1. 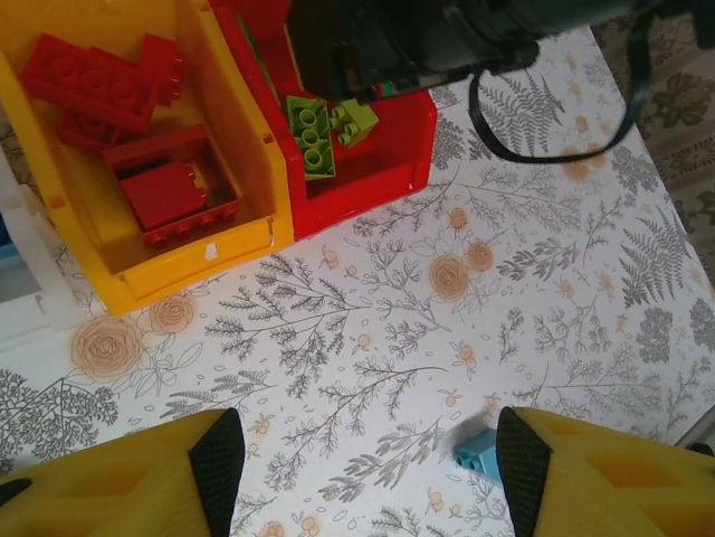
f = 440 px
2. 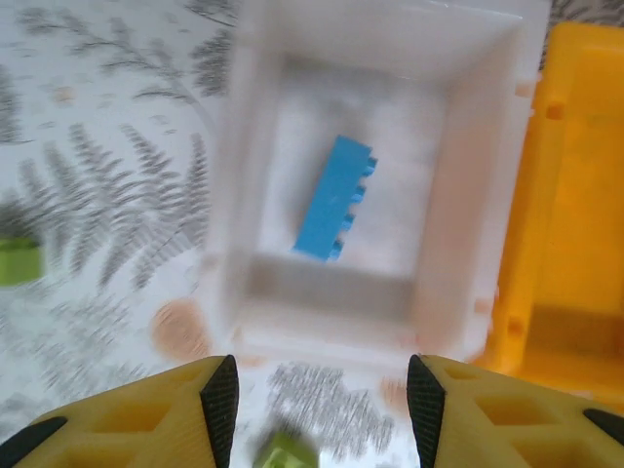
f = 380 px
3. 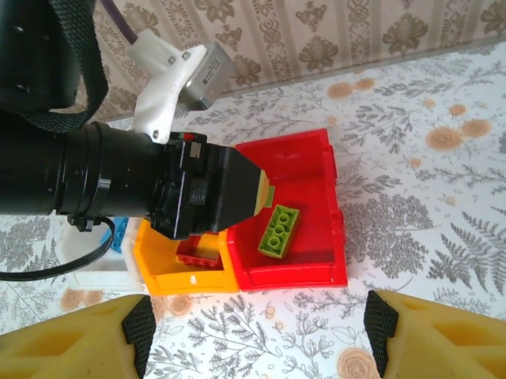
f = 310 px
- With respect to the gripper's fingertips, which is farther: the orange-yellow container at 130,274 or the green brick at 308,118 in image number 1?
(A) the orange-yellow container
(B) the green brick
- B
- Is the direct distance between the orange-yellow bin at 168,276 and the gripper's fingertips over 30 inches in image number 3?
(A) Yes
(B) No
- B
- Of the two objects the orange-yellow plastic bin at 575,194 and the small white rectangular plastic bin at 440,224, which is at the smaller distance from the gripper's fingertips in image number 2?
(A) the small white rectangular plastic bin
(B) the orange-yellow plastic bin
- A
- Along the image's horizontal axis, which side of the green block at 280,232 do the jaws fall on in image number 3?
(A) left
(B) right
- A
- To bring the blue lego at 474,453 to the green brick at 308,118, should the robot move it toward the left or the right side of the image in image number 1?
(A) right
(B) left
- B
